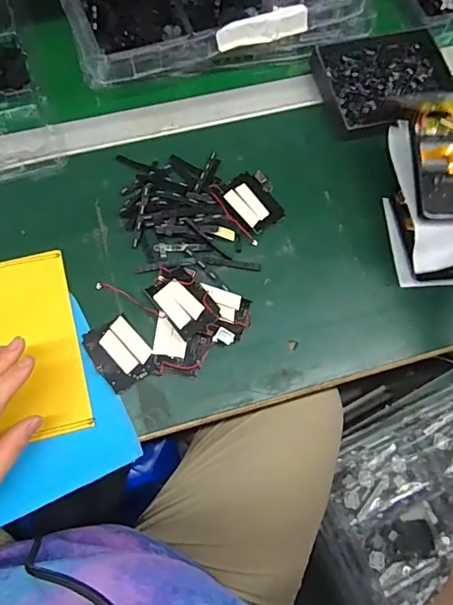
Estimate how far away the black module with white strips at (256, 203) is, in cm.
48.0
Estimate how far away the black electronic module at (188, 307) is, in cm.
44.5
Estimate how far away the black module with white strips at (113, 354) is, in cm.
43.0
